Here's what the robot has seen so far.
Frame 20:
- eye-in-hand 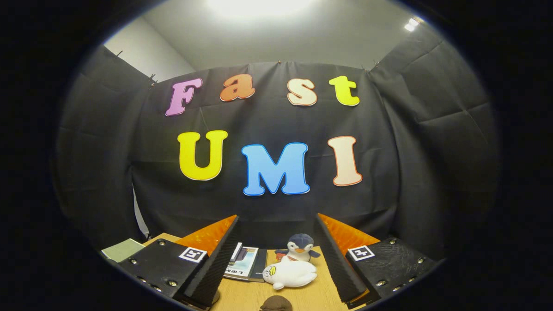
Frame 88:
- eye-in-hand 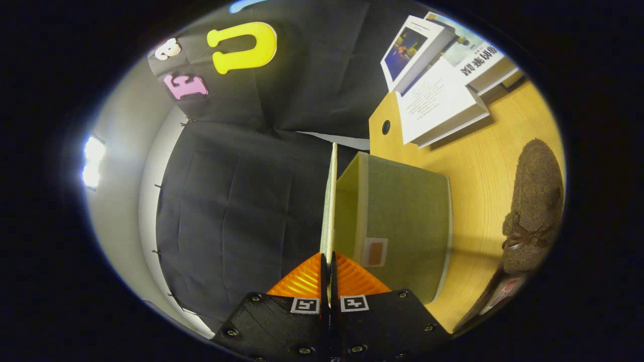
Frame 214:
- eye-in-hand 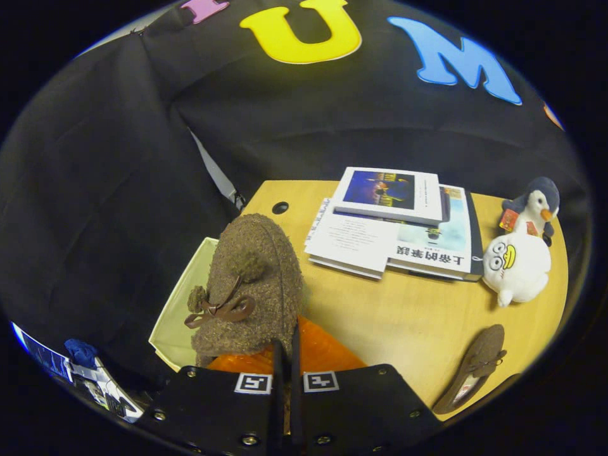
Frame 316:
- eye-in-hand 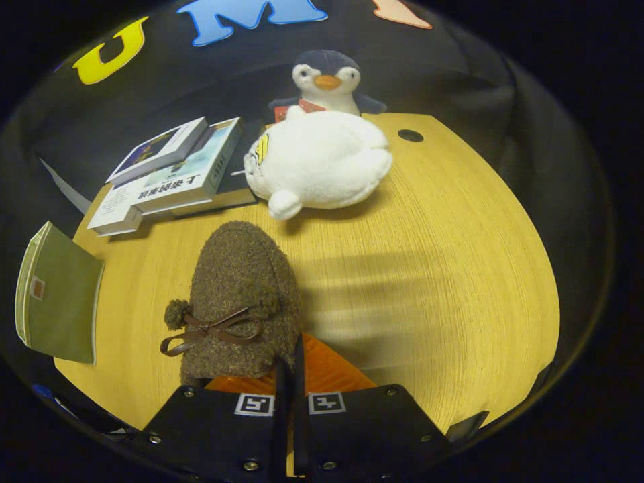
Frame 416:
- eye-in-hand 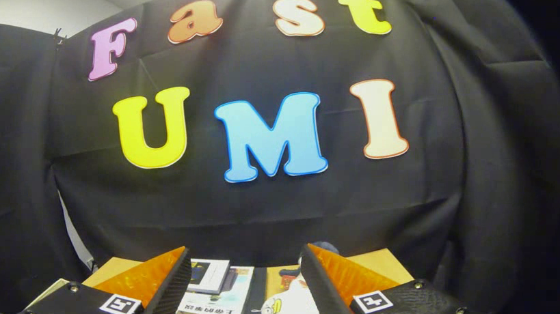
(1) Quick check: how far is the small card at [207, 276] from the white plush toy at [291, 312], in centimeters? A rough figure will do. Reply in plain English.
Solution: Going straight from the small card at [207, 276] to the white plush toy at [291, 312] covers 28 cm.
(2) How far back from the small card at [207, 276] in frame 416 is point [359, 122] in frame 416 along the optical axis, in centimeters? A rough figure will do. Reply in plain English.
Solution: With the small card at [207, 276] in frame 416 set to zero depth, point [359, 122] in frame 416 sits at 20 cm.
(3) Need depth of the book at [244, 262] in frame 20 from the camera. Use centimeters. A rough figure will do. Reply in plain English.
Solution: In camera coordinates, the book at [244, 262] in frame 20 has a depth of 46 cm.
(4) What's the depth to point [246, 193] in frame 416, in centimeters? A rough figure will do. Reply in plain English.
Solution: The image puts point [246, 193] in frame 416 at a depth of 77 cm.
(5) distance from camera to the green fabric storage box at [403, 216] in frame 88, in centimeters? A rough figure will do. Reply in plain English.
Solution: The estimated depth of the green fabric storage box at [403, 216] in frame 88 from the camera is 19 cm.
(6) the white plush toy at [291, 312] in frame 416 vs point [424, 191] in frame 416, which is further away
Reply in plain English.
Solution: Given the white plush toy at [291, 312] in frame 416 and point [424, 191] in frame 416, the farther one from the lens is point [424, 191] in frame 416.
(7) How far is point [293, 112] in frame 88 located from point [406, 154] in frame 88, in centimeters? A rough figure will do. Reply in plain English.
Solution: The straight-line distance between point [293, 112] in frame 88 and point [406, 154] in frame 88 is 67 cm.
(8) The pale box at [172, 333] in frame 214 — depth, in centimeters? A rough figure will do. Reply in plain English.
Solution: Seen from the camera, the pale box at [172, 333] in frame 214 lies at a depth of 30 cm.
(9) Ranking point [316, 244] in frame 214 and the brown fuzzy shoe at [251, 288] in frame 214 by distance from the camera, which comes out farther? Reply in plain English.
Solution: Of point [316, 244] in frame 214 and the brown fuzzy shoe at [251, 288] in frame 214, the one with the larger depth is point [316, 244] in frame 214.
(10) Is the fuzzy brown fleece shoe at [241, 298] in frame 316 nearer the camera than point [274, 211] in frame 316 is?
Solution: Yep.
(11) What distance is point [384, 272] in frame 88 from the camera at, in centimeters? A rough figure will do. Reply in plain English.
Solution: The camera sees point [384, 272] in frame 88 at a depth of 16 cm.
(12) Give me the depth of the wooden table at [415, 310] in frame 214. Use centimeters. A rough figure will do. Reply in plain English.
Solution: The range from the camera to the wooden table at [415, 310] in frame 214 is 34 cm.
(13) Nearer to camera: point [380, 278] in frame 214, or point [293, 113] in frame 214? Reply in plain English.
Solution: In the comparison between point [380, 278] in frame 214 and point [293, 113] in frame 214, the closer to the camera is point [380, 278] in frame 214.
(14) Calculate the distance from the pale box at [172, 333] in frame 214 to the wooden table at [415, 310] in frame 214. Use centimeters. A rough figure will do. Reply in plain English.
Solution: The distance separating the pale box at [172, 333] in frame 214 and the wooden table at [415, 310] in frame 214 is roughly 48 cm.
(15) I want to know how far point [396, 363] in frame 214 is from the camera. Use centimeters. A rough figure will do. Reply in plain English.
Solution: The depth of point [396, 363] in frame 214 is 27 cm.
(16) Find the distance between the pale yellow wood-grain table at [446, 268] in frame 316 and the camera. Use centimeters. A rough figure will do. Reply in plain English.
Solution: From the lens, the pale yellow wood-grain table at [446, 268] in frame 316 is about 24 cm away.
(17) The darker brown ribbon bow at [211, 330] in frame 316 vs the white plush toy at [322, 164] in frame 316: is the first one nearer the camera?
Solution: Yep.
